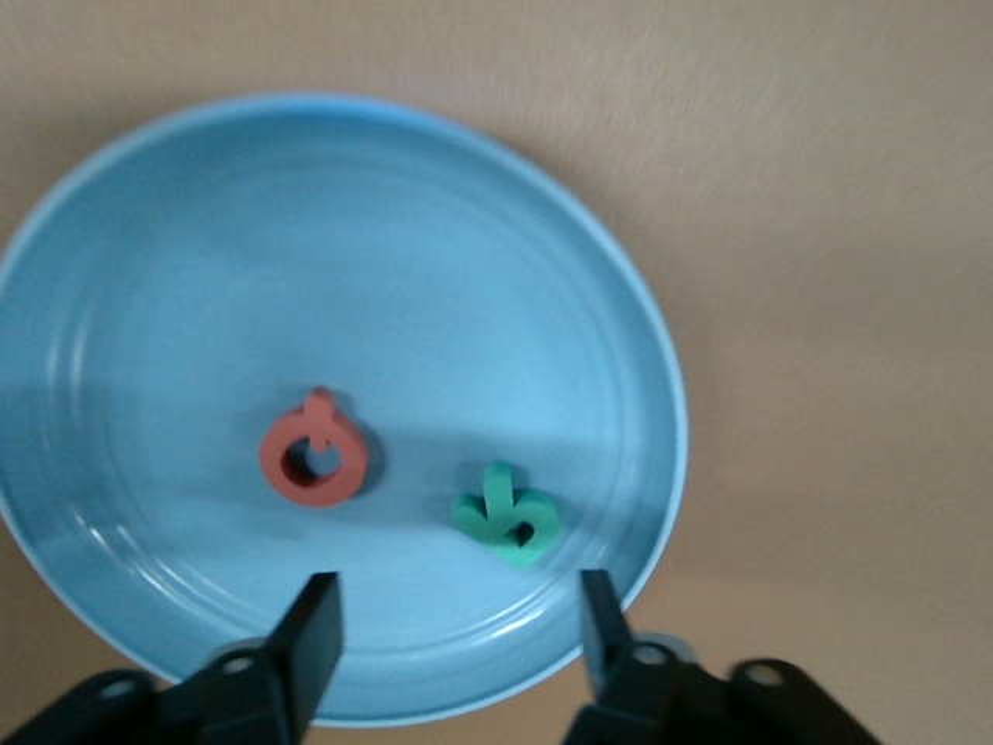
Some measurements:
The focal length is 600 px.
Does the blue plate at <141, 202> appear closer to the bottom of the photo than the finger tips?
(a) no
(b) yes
a
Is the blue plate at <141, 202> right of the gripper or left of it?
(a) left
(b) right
a
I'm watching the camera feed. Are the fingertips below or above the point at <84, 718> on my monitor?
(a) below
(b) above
b
